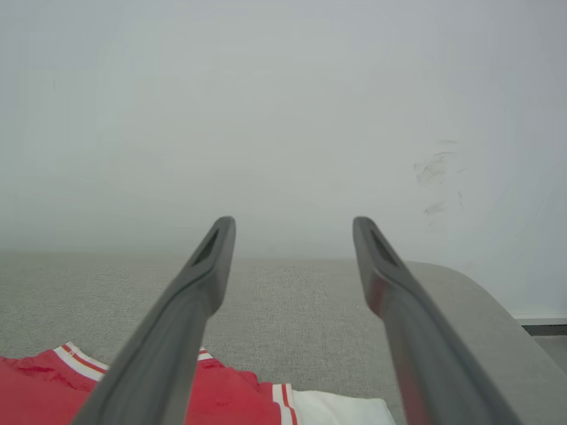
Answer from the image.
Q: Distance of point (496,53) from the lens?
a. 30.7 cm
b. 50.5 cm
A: b. 50.5 cm
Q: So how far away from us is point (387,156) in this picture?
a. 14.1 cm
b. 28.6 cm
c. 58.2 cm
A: c. 58.2 cm
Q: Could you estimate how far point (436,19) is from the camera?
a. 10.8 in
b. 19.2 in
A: b. 19.2 in
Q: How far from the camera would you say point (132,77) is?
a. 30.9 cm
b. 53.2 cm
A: b. 53.2 cm
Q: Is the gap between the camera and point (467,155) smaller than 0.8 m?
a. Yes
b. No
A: a. Yes
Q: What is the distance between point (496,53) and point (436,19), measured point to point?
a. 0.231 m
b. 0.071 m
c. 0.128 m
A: c. 0.128 m
